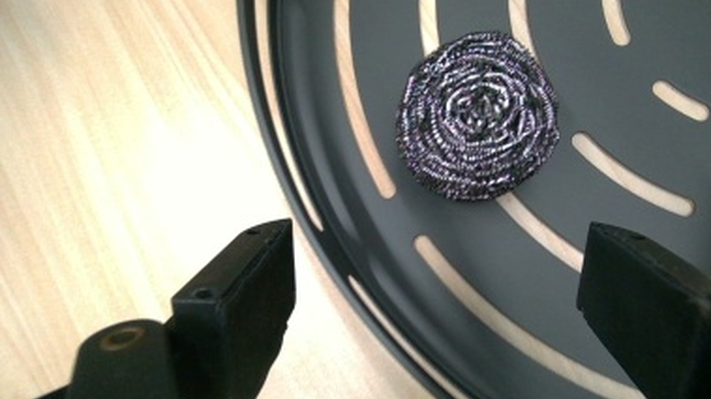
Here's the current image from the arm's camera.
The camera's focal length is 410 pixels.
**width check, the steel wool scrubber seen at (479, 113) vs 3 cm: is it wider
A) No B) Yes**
B

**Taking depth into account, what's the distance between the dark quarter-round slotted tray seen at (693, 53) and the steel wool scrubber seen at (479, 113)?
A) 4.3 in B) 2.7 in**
A

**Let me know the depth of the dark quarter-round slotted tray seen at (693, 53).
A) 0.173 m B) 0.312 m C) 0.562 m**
A

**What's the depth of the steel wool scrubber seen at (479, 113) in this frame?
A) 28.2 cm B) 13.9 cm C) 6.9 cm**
B

